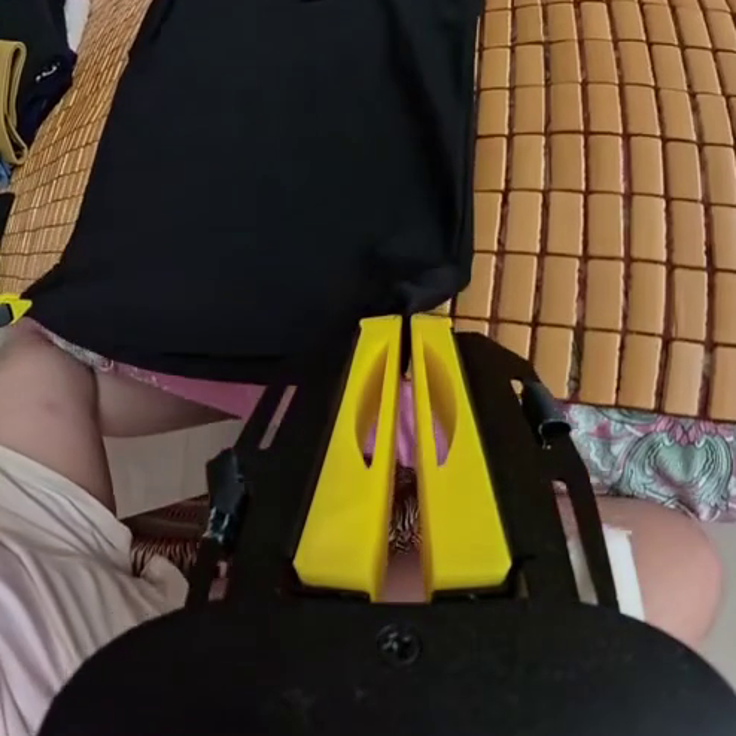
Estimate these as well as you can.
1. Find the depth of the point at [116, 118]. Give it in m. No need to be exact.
0.40 metres
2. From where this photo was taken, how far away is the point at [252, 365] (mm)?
296 millimetres
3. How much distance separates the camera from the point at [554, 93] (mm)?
210 millimetres
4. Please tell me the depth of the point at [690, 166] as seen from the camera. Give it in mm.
175 millimetres
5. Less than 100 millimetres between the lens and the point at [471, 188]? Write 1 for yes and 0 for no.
0
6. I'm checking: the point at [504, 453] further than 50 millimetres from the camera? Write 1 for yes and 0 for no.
1
